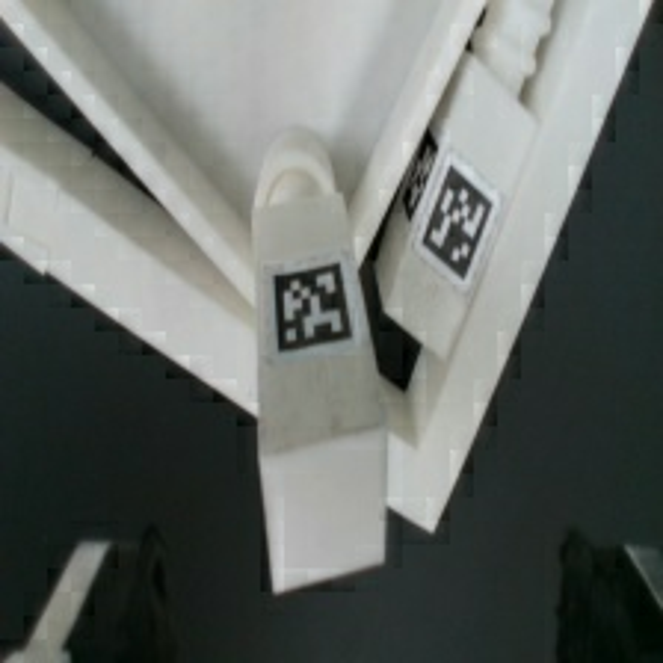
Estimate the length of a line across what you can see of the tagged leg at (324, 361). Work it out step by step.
True size ≈ 3.0 cm
Edges: (259, 363), (374, 360)
Size in pixels = sqrt((374 - 259)^2 + (363 - 360)^2) = 115 px
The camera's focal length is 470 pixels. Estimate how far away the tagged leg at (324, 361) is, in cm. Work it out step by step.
Depth = focal length * true size / size in pixels = 470 * 3.0 / 115 = 12.3 cm
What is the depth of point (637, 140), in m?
0.203
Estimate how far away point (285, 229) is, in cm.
14.7
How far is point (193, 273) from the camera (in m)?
0.182
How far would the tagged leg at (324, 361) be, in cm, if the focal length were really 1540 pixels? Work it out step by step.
Depth = focal length * true size / size in pixels = 1540 * 3.0 / 115 = 40.2 cm
